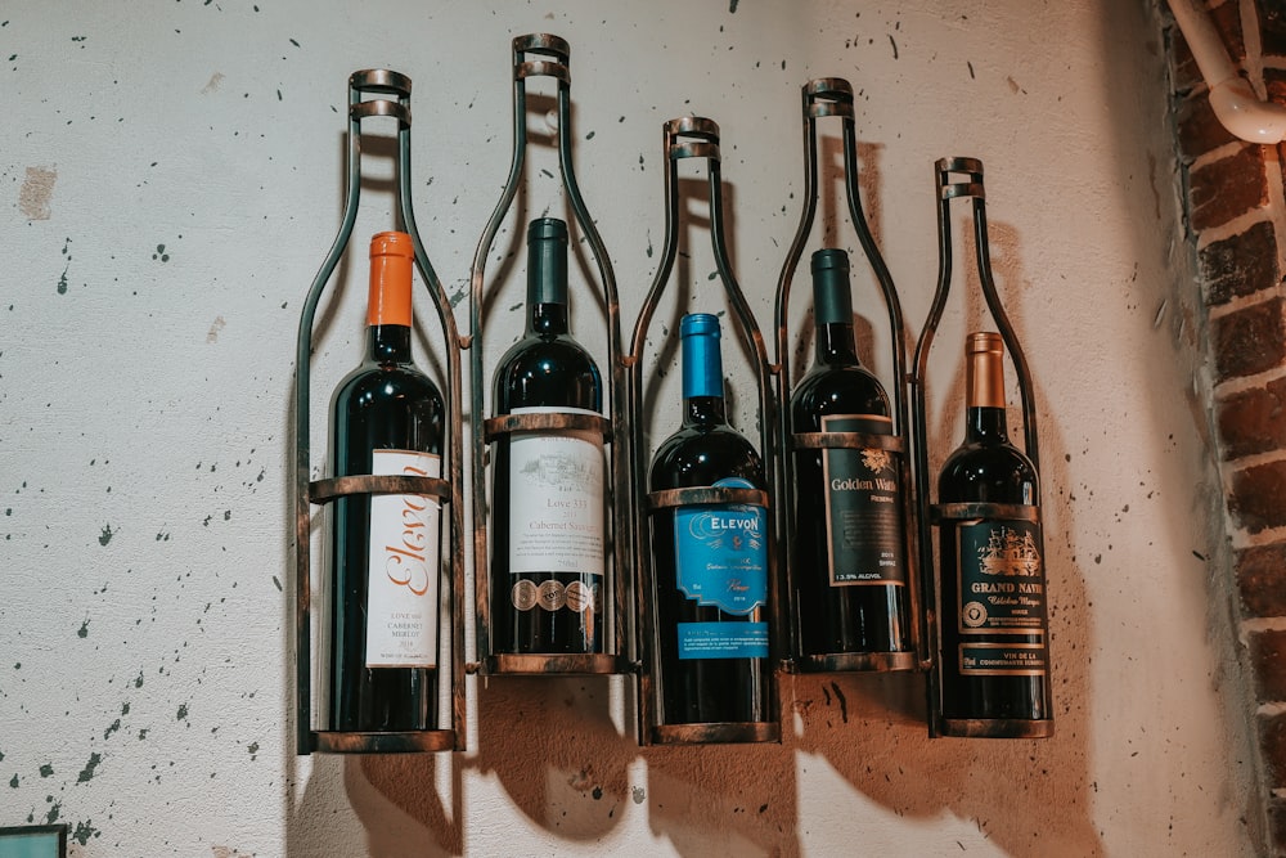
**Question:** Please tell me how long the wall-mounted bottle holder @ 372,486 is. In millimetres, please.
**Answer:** 430 mm

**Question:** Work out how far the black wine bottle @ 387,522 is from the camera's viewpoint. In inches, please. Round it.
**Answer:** 48 in

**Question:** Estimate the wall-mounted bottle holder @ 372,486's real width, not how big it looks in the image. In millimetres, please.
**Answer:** 101 mm

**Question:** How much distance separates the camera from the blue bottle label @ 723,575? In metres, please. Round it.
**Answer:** 1.28 m

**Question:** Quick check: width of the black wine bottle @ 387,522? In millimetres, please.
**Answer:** 63 mm

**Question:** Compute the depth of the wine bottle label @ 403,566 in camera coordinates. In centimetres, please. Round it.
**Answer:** 120 cm

